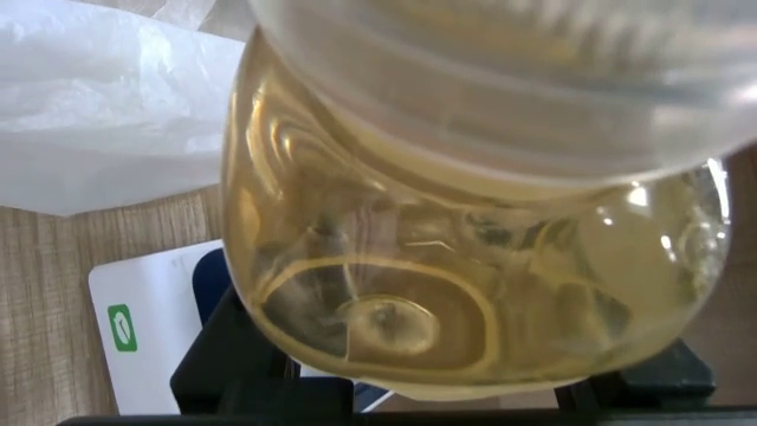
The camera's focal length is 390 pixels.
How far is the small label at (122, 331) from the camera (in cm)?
15.3
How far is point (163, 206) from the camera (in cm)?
19.1
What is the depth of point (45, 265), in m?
0.153
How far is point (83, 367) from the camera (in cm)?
15.6
